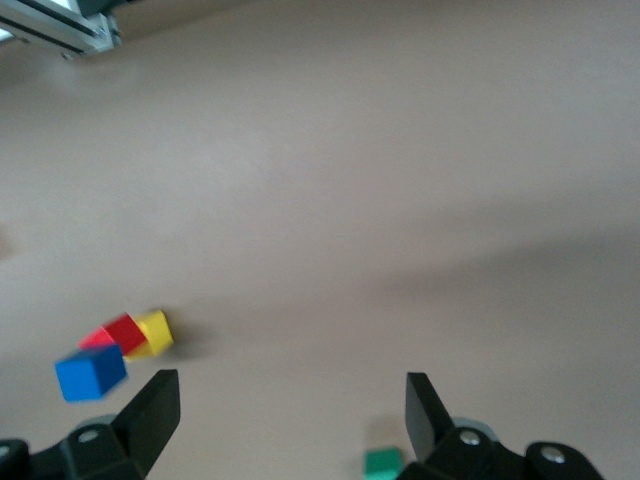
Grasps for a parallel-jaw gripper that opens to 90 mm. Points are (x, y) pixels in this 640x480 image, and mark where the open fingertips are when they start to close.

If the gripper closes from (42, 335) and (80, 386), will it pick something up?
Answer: No

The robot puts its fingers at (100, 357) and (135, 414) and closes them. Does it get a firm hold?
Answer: No

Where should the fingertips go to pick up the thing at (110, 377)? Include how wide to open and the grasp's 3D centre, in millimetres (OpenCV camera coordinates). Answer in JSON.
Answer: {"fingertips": [[81, 339], [122, 393]], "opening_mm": 83, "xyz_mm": [-272, 154, 473]}

